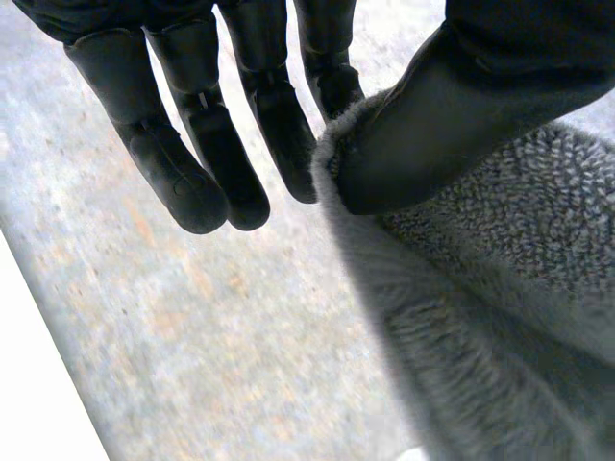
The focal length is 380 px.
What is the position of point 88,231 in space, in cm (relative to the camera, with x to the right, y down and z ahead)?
(-41.5, -0.3, 70.8)

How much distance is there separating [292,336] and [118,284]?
33.0 centimetres

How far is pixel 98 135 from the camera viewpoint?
29.98 inches

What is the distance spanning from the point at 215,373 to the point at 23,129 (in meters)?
0.627

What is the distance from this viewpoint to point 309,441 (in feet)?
2.069

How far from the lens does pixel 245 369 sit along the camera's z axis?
2.151 ft

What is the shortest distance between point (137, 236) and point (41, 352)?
0.248m

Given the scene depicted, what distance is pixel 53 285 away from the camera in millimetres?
678

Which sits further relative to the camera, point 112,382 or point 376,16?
point 376,16

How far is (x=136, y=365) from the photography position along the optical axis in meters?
0.649

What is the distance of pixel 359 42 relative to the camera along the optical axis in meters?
0.853

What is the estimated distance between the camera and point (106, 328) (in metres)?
0.663

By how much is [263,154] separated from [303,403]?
0.477 meters

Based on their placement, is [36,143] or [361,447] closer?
[361,447]

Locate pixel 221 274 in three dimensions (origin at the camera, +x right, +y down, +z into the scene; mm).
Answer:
(-161, 75, 697)

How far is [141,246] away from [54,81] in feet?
1.389

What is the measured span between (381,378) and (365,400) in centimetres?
4.5

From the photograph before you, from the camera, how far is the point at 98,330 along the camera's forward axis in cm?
66.1

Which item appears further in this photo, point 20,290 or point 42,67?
point 42,67

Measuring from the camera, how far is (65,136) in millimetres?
759

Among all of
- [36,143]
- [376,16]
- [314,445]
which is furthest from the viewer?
[376,16]

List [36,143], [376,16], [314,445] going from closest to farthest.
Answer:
[314,445], [36,143], [376,16]

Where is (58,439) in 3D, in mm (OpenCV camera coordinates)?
(-394, 324, 588)
